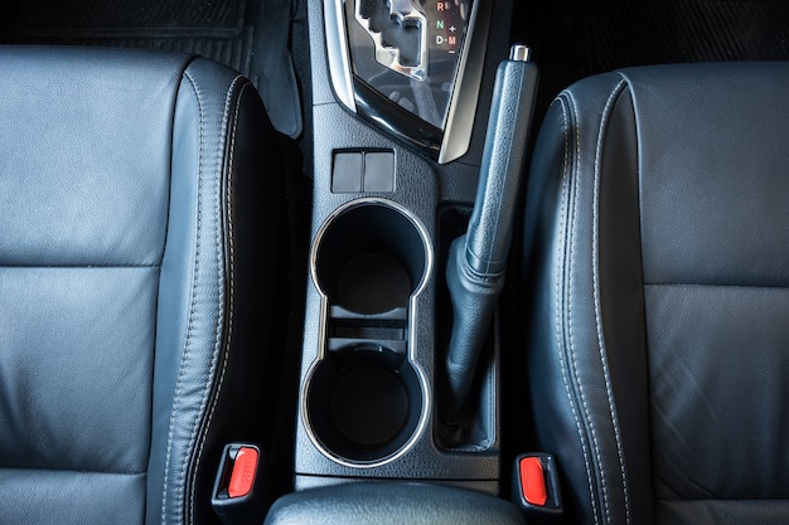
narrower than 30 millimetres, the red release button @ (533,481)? Yes.
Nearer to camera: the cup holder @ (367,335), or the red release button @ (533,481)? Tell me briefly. Looks like the red release button.
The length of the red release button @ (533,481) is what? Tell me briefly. Probably 33 millimetres.
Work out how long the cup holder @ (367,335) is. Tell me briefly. About 211 millimetres.
